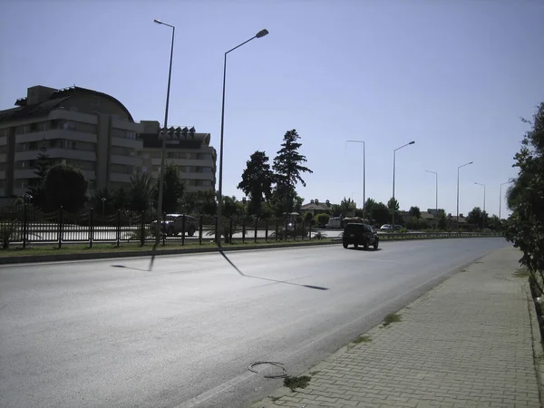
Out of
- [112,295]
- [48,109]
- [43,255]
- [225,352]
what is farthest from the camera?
[48,109]

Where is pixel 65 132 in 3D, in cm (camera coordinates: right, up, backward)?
(-2907, 1003, -7125)

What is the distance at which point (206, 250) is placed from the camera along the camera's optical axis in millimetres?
25875

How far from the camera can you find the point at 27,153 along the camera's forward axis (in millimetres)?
74188

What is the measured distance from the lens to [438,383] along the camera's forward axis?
5199 mm

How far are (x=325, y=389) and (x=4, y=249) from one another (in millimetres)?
17515

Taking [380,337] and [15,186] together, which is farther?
[15,186]

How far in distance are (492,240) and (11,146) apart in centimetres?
7077

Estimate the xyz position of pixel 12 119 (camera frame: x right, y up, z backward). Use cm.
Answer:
(-3959, 1292, -7706)

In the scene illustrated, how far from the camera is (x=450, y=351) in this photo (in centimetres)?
661

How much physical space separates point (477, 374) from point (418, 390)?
1020 millimetres

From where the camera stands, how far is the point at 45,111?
71938 mm

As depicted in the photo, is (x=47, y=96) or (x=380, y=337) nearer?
(x=380, y=337)

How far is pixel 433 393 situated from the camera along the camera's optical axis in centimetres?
488

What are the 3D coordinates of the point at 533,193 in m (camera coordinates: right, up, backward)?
(4.05, 0.16, -7.83)

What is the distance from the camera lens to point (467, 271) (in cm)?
1927

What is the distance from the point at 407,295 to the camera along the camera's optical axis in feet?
42.1

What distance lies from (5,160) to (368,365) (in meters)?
83.9

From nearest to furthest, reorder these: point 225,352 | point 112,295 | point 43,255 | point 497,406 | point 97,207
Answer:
point 497,406 < point 225,352 < point 112,295 < point 43,255 < point 97,207

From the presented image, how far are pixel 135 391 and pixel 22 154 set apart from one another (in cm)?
7910

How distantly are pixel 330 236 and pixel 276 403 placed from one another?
5445cm

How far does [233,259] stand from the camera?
21578mm

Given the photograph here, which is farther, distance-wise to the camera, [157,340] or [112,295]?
[112,295]
